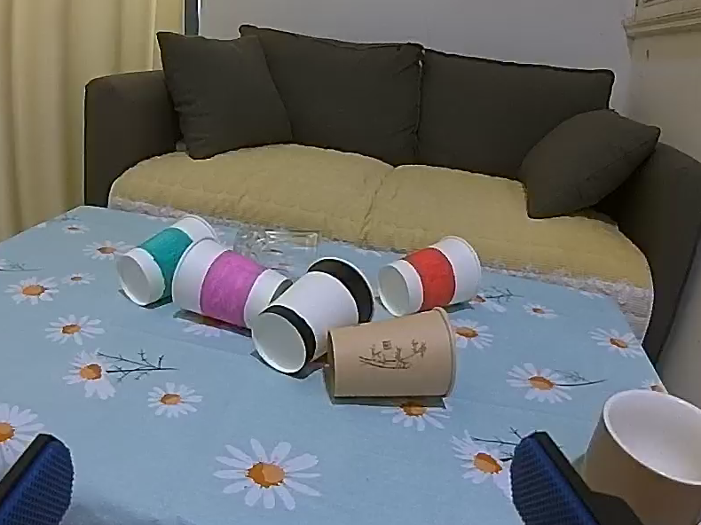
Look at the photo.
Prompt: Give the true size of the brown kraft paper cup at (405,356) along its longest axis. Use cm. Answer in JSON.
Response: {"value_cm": 9.1}

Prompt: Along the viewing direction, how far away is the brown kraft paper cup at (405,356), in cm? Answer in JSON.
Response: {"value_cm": 38.1}

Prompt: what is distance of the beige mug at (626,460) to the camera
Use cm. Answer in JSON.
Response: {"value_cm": 25.1}

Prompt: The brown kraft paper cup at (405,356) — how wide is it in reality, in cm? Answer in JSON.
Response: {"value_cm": 5.7}

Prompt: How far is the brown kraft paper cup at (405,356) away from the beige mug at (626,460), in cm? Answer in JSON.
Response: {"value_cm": 17.4}

